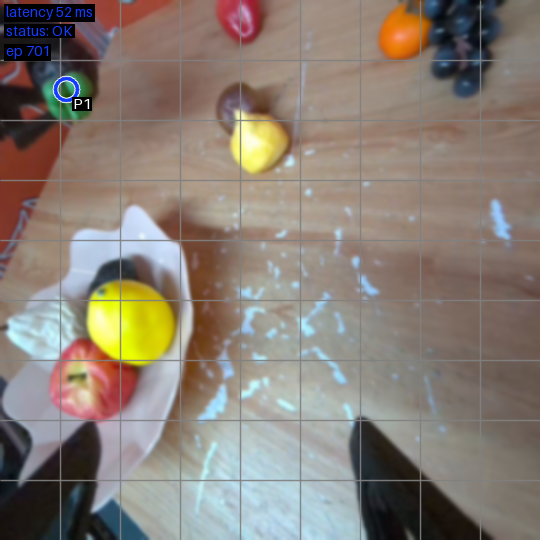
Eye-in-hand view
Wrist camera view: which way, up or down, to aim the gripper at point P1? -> up
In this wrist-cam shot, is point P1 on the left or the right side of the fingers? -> left
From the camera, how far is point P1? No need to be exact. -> about 27 centimeters
